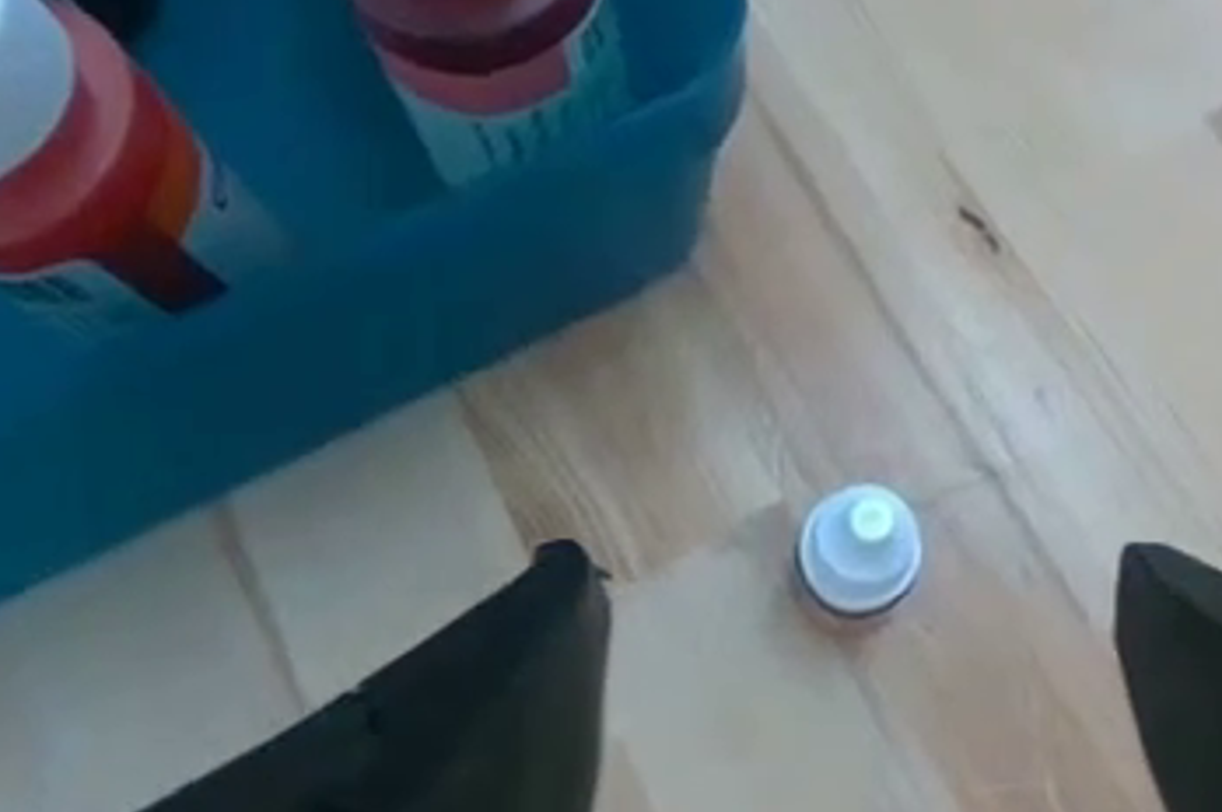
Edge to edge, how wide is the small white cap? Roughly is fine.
2cm
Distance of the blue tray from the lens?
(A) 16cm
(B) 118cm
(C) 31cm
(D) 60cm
A
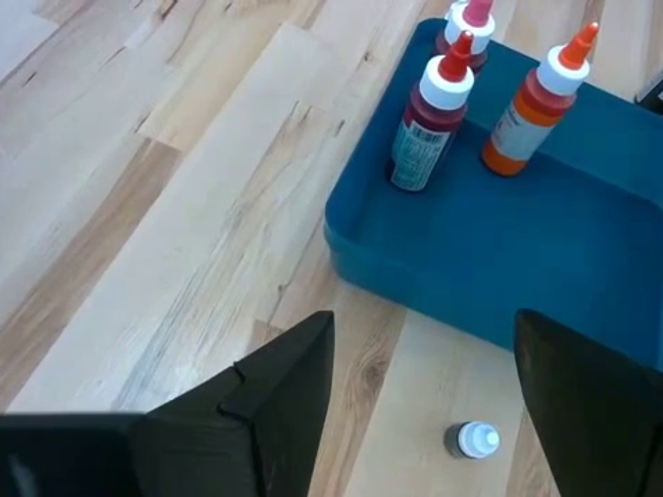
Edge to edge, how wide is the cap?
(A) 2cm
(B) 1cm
A
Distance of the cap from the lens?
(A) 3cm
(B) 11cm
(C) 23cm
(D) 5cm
C
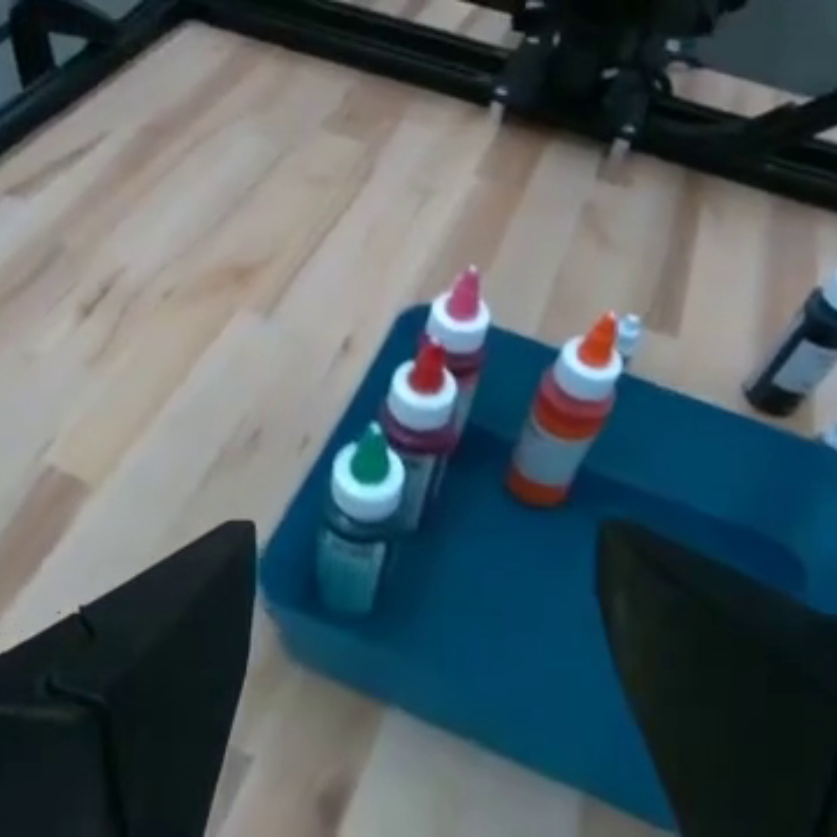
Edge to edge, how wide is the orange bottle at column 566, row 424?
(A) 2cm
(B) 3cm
B
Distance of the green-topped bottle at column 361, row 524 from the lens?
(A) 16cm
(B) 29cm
B
